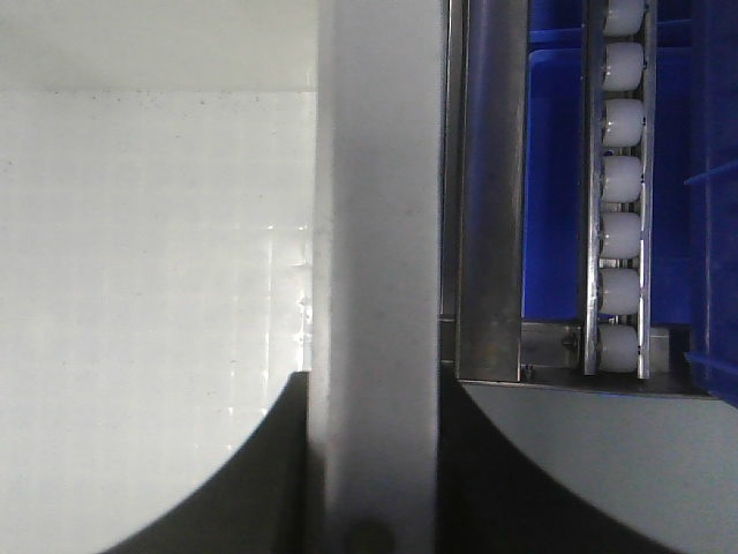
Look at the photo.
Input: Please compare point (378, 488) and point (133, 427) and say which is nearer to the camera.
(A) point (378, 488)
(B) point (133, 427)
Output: A
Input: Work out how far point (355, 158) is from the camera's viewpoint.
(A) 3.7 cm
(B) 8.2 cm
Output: B
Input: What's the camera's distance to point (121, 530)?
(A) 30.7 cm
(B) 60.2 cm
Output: A
